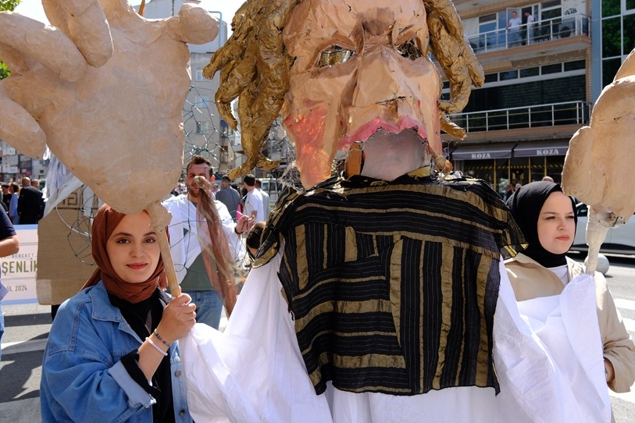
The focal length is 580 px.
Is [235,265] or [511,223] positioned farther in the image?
[235,265]

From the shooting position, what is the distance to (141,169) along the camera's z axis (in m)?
1.51

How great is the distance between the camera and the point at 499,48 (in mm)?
21350

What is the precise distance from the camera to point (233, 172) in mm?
1785

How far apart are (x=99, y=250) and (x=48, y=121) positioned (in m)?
0.55

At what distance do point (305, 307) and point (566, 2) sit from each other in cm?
2216

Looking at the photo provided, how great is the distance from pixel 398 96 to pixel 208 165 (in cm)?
267

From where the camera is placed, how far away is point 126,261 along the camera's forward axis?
1.81 m

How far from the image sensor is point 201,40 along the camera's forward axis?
1.53 meters

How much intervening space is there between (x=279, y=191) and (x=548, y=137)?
20292 mm

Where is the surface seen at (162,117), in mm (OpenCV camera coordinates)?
(-414, -252, 1537)

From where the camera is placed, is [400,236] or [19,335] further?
[19,335]

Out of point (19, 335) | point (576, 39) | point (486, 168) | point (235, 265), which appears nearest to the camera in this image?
point (235, 265)

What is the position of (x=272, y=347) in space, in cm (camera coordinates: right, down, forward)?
(-12, 36, 156)

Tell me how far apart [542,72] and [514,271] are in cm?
2107

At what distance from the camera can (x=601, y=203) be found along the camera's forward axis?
1754 millimetres

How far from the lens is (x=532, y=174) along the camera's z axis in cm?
2090

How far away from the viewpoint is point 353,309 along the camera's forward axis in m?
1.52

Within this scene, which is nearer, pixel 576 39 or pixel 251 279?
pixel 251 279

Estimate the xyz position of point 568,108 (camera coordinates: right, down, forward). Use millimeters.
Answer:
(8974, -3671, 20119)

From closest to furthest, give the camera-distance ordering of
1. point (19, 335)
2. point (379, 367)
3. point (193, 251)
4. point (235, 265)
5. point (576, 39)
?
1. point (379, 367)
2. point (235, 265)
3. point (193, 251)
4. point (19, 335)
5. point (576, 39)

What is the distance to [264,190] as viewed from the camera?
7777mm

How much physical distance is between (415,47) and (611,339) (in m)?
1.39
